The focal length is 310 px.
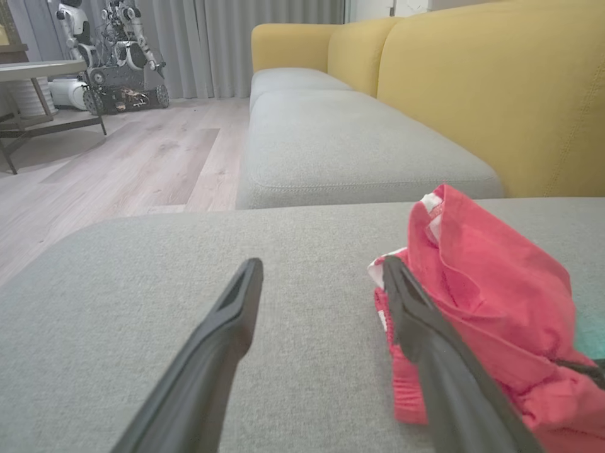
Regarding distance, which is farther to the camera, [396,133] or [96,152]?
[96,152]

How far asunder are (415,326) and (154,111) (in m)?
3.218

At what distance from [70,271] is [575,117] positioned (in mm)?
796

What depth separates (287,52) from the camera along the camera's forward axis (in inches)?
100.59

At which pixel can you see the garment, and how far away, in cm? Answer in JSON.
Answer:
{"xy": [484, 296], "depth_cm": 19.2}

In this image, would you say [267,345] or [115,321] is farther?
[115,321]

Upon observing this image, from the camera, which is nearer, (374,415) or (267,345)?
(374,415)

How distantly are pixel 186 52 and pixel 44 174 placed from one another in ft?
7.377

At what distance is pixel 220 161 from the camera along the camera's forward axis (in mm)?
1661

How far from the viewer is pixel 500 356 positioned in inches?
5.97

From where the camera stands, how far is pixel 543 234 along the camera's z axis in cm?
32.9

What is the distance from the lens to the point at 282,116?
0.941 metres

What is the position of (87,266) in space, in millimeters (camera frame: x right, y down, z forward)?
(-219, 41, 320)

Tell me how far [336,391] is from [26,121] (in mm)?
3249

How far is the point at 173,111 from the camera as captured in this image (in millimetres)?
2779

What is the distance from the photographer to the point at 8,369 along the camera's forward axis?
0.218m

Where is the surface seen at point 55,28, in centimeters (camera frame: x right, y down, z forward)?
(-228.8, -184.2, 292.6)

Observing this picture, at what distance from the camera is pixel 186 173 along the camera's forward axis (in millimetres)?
1522
